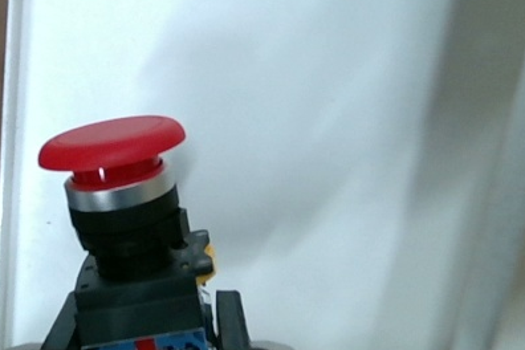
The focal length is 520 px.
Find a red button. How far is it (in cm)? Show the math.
Location: (112, 154)
Opposite edges: (47, 168), (183, 138)
Apparent span = sqrt((183 - 47)^2 + (168 - 138)^2) = 139 px
Actual span: about 3.6 cm
Depth = focal length * actual span / apparent span = 520 * 3.6 / 139 = 13.5 cm
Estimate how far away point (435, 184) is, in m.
0.207
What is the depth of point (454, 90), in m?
0.199
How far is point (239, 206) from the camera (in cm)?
20.8
